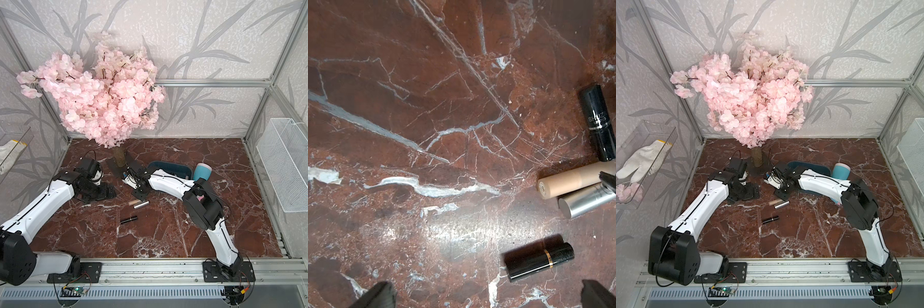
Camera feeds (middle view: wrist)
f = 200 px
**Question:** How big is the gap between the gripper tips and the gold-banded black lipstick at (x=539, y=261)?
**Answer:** 14.2 cm

